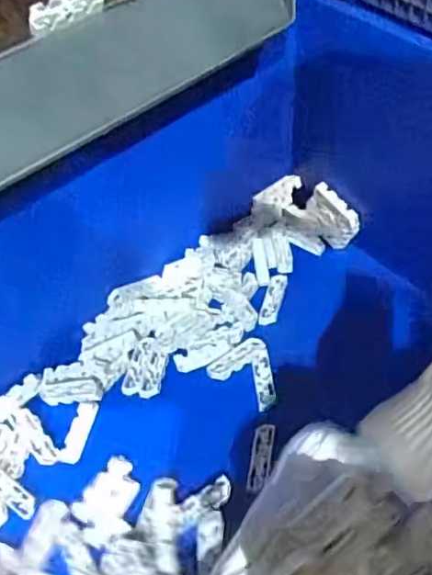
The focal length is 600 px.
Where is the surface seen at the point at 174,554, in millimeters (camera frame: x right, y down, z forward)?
(-42, 269, 600)

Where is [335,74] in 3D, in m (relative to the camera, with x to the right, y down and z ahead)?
(0.143, -0.253, 0.718)

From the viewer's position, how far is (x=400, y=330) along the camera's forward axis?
801 mm

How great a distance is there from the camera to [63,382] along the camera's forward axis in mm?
752

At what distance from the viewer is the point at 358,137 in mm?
793

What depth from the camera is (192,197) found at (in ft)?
2.698

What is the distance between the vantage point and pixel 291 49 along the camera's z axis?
0.686m

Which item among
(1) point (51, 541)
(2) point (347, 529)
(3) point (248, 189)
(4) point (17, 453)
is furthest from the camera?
(3) point (248, 189)

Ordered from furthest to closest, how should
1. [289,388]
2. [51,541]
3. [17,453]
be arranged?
1. [289,388]
2. [17,453]
3. [51,541]

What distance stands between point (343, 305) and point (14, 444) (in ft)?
1.478

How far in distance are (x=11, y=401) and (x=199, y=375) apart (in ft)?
0.754

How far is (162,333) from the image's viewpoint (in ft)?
2.594

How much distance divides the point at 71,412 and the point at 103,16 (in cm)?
43.9

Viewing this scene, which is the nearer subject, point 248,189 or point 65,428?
point 65,428

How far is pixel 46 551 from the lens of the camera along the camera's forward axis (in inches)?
24.81

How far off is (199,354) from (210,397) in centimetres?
5.7

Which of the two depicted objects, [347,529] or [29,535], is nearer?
[347,529]

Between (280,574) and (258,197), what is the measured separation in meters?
0.528

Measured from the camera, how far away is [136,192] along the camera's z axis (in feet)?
2.508

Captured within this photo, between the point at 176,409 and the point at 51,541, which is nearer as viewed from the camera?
the point at 51,541

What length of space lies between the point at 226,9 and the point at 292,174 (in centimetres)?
28.6

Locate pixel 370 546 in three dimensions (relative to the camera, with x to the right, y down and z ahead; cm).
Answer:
(13.4, 22.5, 50.7)

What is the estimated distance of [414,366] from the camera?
2.578 feet
